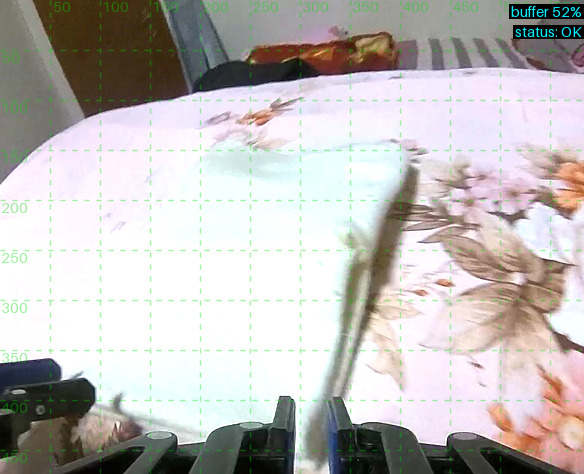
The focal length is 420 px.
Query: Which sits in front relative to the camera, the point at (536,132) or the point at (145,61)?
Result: The point at (536,132) is nearer the lens.
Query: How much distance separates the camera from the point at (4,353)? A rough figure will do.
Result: It's about 30 cm away.
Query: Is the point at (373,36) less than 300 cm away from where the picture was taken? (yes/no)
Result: yes
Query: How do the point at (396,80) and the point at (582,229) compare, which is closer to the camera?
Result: The point at (582,229), it seems.
